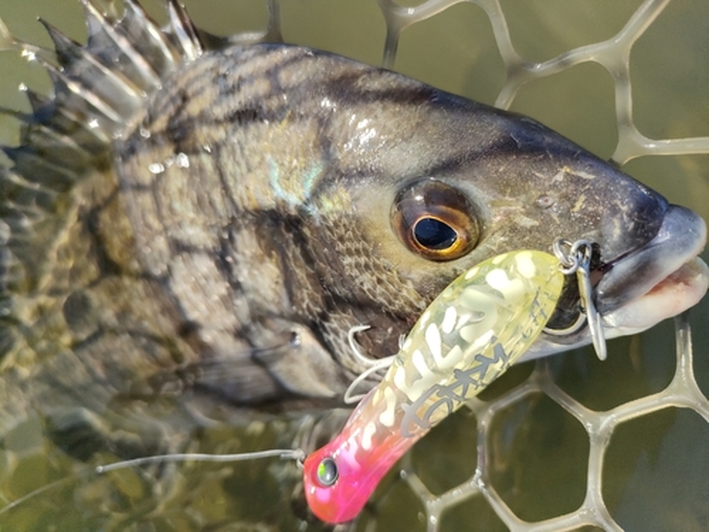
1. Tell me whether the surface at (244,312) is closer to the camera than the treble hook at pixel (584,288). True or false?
False
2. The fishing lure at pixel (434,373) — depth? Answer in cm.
Roughly 16.0cm
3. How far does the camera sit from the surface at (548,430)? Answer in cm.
Roughly 23.3cm
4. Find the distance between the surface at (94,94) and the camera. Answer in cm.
Roughly 21.3cm
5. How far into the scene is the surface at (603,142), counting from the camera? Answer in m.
Roughly 0.234m
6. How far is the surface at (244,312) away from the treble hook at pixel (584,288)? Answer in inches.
Roughly 3.2in
